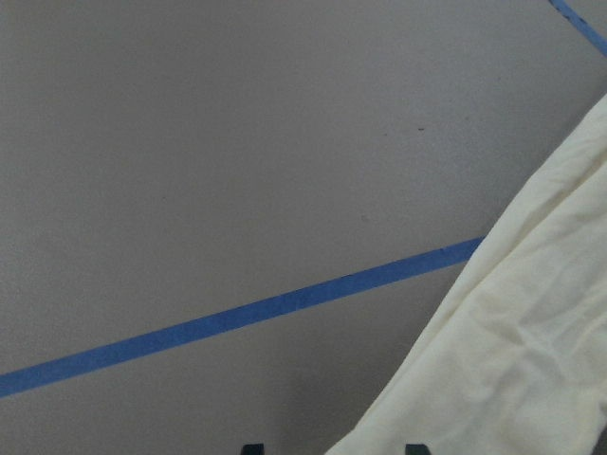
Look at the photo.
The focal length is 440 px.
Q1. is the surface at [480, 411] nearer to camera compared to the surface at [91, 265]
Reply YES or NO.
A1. YES.

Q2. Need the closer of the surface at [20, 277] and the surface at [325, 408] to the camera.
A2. The surface at [325, 408].

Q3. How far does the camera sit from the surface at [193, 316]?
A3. 8.1 inches.

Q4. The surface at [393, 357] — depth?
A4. 7.6 inches.

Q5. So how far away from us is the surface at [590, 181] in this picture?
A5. 8.7 inches.

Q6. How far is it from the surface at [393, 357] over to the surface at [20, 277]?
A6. 7.3 inches.

